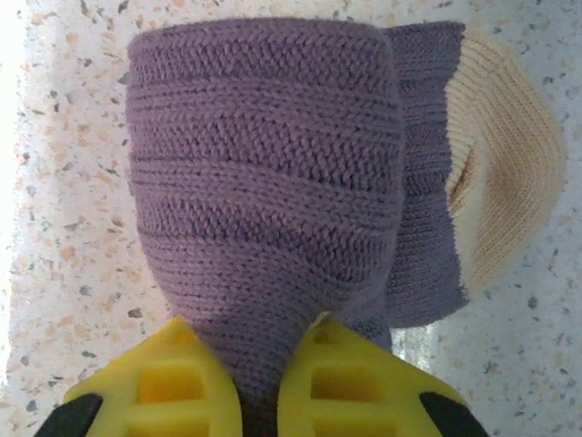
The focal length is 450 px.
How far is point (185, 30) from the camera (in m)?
0.072
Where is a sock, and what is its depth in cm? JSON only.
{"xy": [266, 123], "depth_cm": 6.9}
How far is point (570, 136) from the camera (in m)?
0.137
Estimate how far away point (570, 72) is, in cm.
13.6
